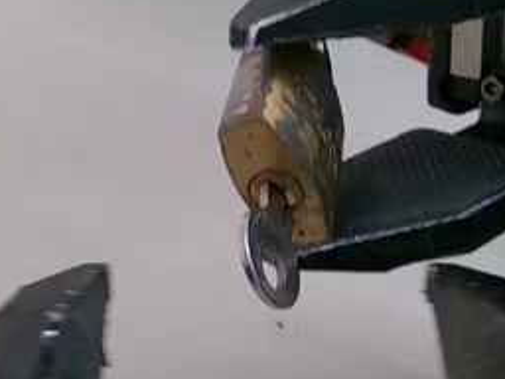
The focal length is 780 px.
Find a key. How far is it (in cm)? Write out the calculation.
Position in the image: (267, 249)
Edges: (271, 188), (271, 306)
Apparent span = 306 - 188 = 118 px
Real span ~ 1.6 cm
Distance from the camera = focal length * real span / apparent span = 780 * 1.6 / 118 = 10.6 cm
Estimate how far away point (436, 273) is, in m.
0.112
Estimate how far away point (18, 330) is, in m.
0.083
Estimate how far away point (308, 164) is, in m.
0.100
